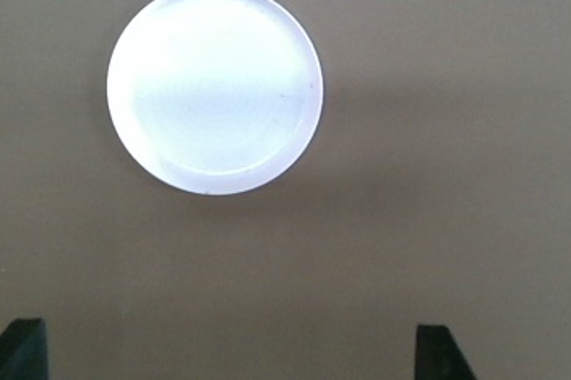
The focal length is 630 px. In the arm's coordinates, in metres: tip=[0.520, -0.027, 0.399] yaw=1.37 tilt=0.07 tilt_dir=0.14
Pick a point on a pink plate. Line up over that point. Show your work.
Pink plate: pixel (214, 86)
Where the gripper would land: (250, 94)
Error right in the image ~ -0.031 m
Error up in the image ~ 0.007 m
Image right, in the arm's axes = (cos(yaw), sin(yaw)) = (cos(1.37), sin(1.37)) = (0.199, 0.980)
Image up, in the arm's axes = (-sin(yaw), cos(yaw)) = (-0.980, 0.199)
Move = error right * image right + error up * image up = -0.031 * (0.199, 0.980) + 0.007 * (-0.980, 0.199) = (-0.013, -0.029) m
New position = tip + move = (0.520, -0.027) + (-0.013, -0.029) = (0.507, -0.056) m
Length of the move = sqrt((-0.013)**2 + (-0.029)**2) = 0.032 m
Lined up already (within 0.02 m)? 0.032 >= 0.02, so no
